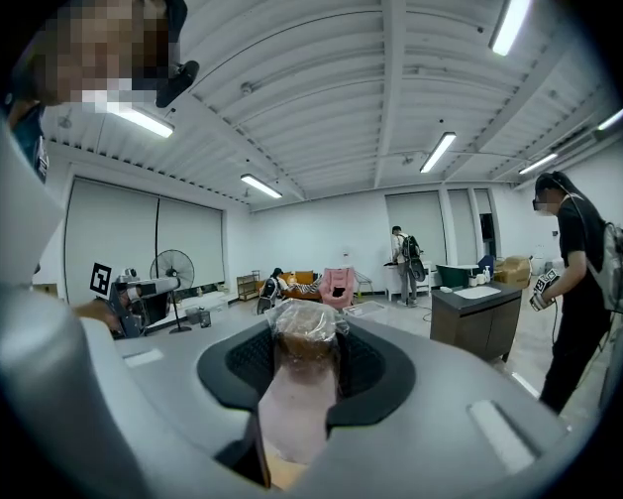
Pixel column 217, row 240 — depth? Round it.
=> 378 cm
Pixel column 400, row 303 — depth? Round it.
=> 285 cm
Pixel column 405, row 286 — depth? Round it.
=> 281 cm
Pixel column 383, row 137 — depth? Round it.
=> 170 cm
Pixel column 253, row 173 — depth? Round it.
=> 276 cm
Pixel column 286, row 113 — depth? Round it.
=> 142 cm
